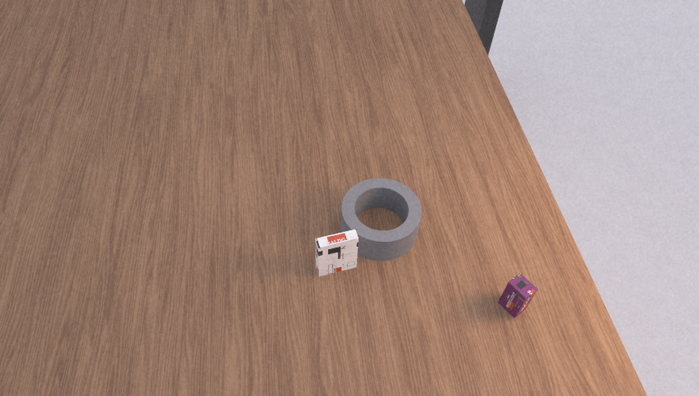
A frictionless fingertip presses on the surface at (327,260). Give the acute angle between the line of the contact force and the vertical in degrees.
90°

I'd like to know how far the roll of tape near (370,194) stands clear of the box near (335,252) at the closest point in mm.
9 millimetres

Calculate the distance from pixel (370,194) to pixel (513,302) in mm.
246 millimetres

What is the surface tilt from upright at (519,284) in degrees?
89°

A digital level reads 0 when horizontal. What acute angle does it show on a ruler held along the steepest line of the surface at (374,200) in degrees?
90°

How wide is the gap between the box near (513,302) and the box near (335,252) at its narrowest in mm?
196 millimetres

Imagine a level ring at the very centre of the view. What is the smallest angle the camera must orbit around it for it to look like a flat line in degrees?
51°

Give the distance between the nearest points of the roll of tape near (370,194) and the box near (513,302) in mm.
139 millimetres

